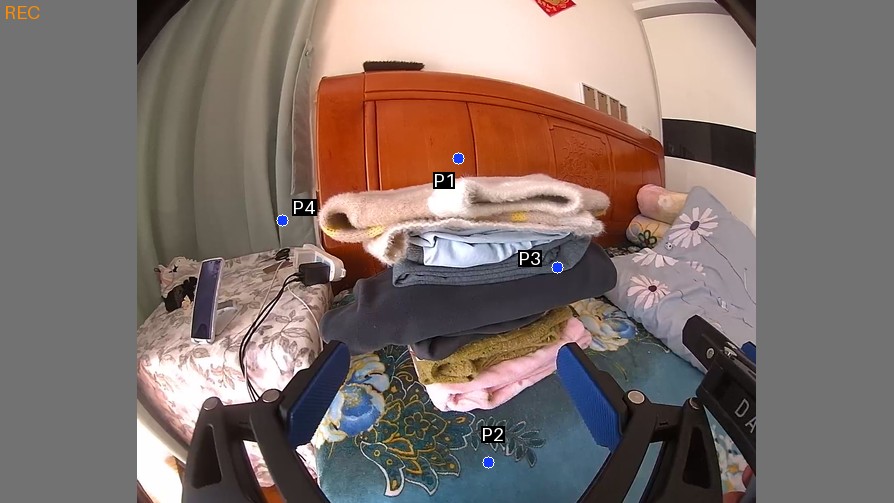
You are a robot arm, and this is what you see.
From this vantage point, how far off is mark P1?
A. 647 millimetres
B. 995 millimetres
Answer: A.
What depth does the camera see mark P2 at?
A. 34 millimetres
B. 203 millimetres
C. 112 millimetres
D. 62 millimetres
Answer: B.
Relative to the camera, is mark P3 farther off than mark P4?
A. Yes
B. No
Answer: B.
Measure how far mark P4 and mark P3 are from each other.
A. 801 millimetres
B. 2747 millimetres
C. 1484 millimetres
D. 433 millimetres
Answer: A.
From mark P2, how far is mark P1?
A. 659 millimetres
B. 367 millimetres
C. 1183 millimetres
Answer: A.
